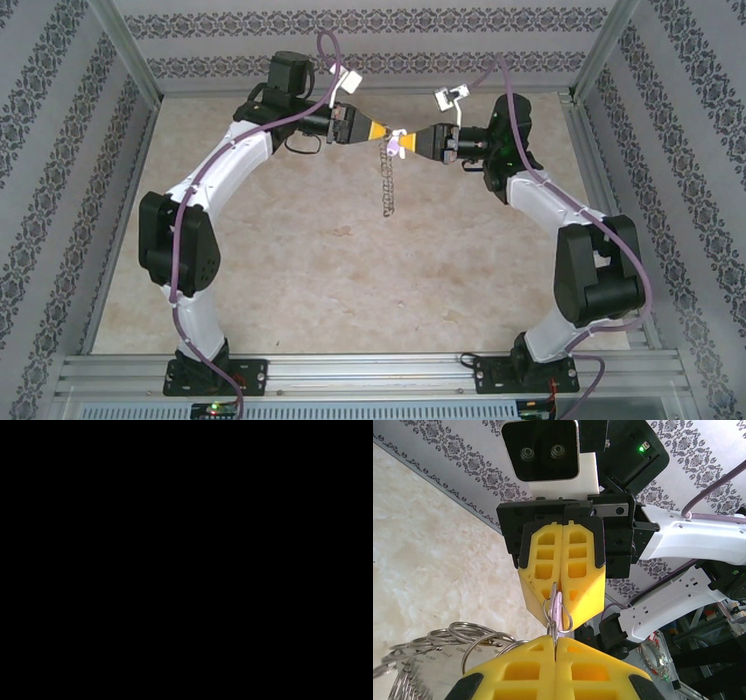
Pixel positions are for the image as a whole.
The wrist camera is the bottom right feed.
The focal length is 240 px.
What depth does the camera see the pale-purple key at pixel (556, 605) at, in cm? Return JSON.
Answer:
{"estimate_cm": 11.6}
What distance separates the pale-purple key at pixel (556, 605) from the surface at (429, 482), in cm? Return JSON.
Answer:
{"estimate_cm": 60.8}
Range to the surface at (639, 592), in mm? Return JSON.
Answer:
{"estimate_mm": 895}
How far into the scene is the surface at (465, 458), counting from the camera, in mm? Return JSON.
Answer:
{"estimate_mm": 613}
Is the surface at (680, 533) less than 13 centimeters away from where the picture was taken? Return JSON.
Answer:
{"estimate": false}
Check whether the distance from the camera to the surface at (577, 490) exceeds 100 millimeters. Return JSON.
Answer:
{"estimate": true}
